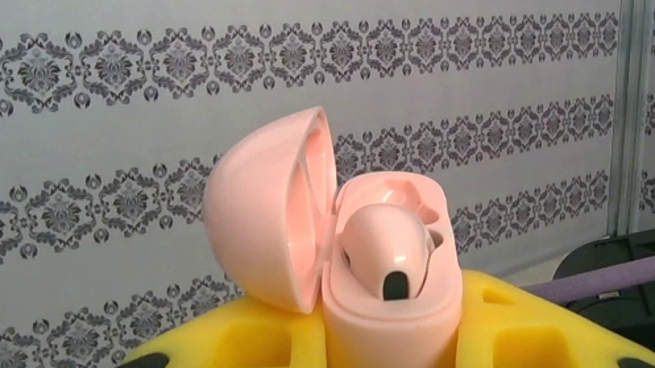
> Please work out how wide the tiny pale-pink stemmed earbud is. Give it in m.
about 0.013 m
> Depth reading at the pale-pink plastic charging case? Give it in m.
about 0.066 m
